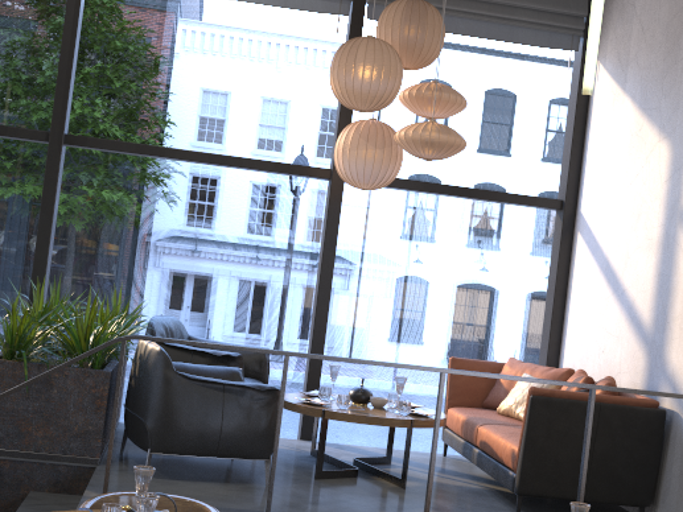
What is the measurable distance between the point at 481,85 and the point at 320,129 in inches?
150

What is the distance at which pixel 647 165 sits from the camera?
7.63m

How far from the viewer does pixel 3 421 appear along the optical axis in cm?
669

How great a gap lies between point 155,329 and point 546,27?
3.78 metres

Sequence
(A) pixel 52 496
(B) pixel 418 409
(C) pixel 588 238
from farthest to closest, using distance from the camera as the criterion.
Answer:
(C) pixel 588 238 → (B) pixel 418 409 → (A) pixel 52 496

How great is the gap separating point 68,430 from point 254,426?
108cm

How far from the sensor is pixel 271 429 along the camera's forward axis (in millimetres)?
6646

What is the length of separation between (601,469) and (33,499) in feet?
10.5

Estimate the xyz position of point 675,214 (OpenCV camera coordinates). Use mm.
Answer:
(2040, -254, 7091)

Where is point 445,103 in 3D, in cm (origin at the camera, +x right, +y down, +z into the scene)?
(69, -101, 776)

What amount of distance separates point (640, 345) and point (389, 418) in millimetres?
1698

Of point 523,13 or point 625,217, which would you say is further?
point 523,13

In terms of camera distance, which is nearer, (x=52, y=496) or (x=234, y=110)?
(x=52, y=496)

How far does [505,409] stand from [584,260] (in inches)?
52.6

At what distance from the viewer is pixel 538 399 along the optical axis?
6642mm

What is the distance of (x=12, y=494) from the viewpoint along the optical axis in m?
6.69

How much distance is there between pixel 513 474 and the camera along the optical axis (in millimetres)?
6814

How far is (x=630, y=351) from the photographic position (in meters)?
7.55

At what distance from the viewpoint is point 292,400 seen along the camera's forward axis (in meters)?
7.41

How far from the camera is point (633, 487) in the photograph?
22.2 feet

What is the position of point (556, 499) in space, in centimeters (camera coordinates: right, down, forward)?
(136, 154, 739)

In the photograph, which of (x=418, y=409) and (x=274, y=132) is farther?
(x=274, y=132)

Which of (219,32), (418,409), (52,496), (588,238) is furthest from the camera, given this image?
(219,32)
